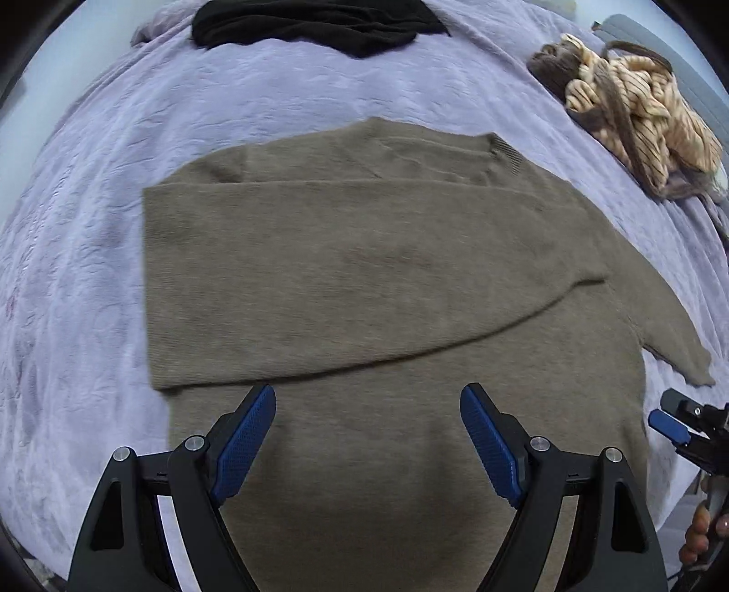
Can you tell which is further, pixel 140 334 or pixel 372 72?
pixel 372 72

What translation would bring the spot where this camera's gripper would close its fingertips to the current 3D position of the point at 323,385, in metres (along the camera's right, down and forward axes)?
(-0.025, 0.009, 0.027)

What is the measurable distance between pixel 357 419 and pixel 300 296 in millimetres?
82

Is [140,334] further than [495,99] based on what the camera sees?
No

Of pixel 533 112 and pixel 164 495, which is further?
pixel 533 112

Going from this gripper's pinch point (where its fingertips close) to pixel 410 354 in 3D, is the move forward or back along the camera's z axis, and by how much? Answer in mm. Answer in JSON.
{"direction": "forward", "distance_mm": 38}

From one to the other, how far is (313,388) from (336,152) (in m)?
0.18

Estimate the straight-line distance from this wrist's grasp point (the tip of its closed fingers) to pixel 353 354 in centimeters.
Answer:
3.4

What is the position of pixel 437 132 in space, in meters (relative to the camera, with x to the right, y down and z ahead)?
(0.070, -0.173, 0.229)

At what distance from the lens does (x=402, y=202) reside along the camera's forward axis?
201 millimetres

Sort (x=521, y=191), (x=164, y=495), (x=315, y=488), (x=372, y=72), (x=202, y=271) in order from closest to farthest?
(x=164, y=495) → (x=315, y=488) → (x=202, y=271) → (x=521, y=191) → (x=372, y=72)

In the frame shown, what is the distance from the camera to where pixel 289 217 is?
185 mm

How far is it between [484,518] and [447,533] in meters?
0.03

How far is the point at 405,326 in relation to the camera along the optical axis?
6.82 inches

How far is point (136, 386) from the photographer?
14.4 centimetres

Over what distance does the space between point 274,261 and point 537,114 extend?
44.3 cm

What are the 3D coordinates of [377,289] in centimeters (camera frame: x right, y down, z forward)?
(0.8, -1.3, 17.9)

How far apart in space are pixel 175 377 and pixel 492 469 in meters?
0.18

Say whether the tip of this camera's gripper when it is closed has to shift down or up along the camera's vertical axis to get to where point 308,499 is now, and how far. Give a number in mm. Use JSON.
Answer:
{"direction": "down", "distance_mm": 76}

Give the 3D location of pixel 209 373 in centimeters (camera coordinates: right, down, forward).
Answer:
(-9.5, 3.9, 14.7)

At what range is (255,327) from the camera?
0.526 ft

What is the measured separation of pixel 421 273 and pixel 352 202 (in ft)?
0.24

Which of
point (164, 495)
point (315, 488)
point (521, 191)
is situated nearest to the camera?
point (164, 495)

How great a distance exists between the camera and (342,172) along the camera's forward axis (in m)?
0.20

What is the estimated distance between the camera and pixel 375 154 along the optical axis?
0.21 m

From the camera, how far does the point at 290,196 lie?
0.622 ft

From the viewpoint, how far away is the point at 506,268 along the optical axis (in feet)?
0.65
